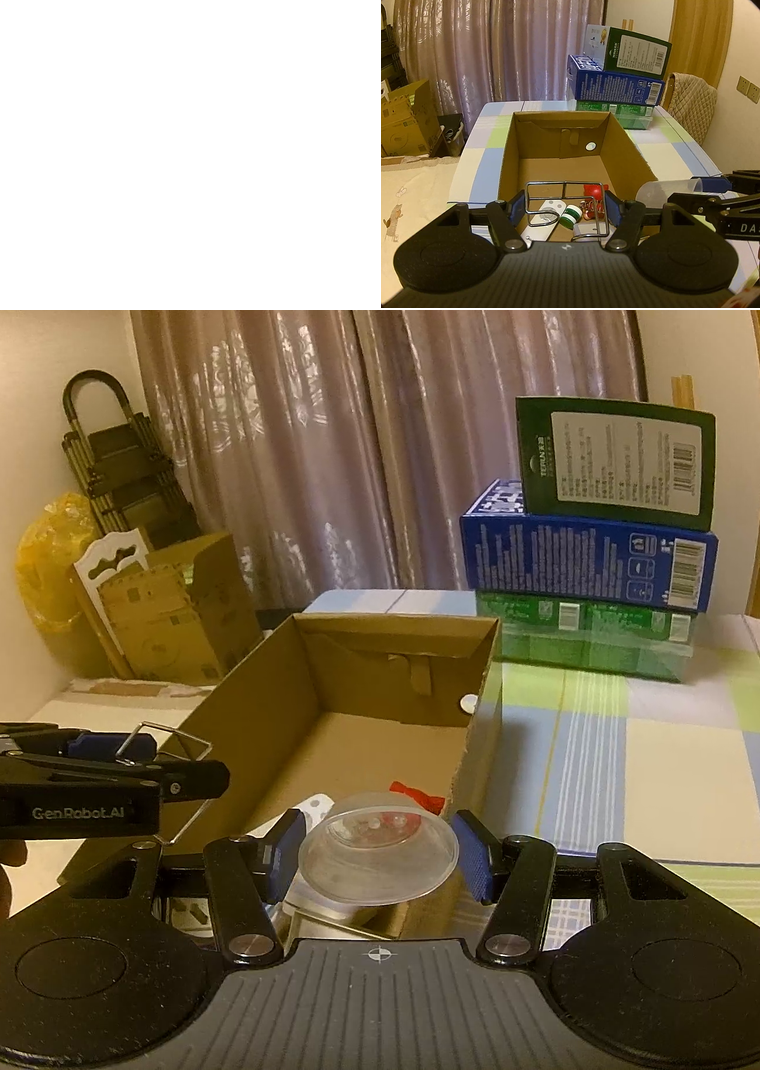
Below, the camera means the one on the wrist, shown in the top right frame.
Query: What's the z-distance of the white remote near 540,227 from the camera?
Result: 11.0in
Query: width of the small green-capped jar near 571,214?
Result: 1.2in
Query: What is the Euclidean distance between the white remote near 540,227 and the padded chair near 691,104?
Result: 35.0in
Query: Which has the larger depth value, the padded chair near 691,104 or the small green-capped jar near 571,214?
Result: the padded chair
